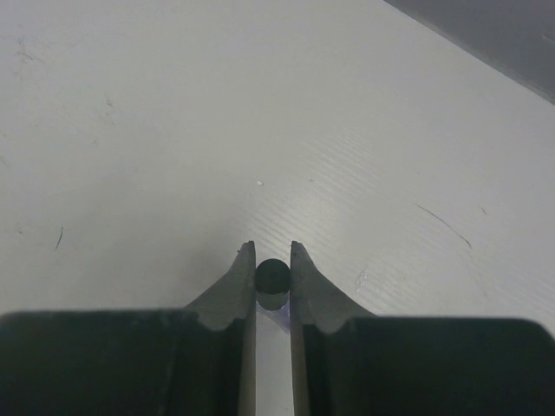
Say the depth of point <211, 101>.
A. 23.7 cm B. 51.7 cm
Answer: A
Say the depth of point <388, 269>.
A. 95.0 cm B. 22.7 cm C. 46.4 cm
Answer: B
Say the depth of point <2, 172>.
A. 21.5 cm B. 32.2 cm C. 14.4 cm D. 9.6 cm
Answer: A
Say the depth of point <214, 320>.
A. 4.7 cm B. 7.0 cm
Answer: B
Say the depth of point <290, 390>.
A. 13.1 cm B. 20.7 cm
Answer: B
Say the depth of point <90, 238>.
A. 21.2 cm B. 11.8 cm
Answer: A
